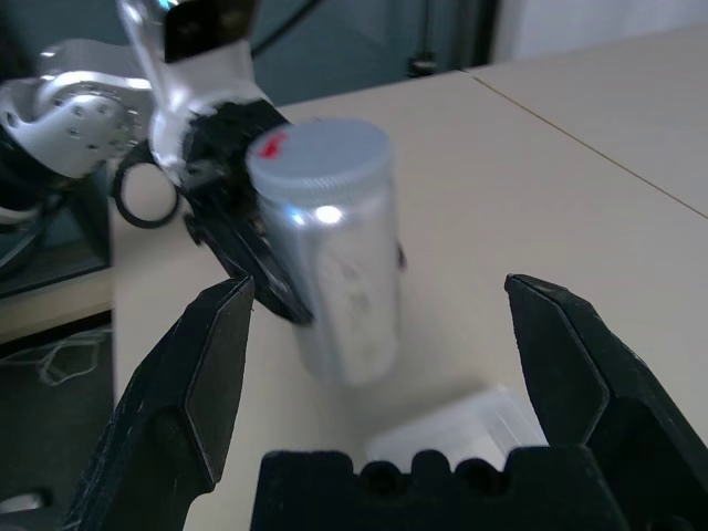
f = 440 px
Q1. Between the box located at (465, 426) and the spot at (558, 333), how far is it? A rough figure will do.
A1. 22 centimeters

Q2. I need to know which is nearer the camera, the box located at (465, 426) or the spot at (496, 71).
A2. the box located at (465, 426)

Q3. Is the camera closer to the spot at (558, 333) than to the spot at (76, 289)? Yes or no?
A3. yes

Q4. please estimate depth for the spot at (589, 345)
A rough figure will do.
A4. 9 centimeters

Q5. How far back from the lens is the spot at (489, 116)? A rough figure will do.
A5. 66 centimeters

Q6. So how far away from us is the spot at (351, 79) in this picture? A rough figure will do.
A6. 137 centimeters

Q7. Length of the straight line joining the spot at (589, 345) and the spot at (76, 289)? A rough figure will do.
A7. 133 centimeters

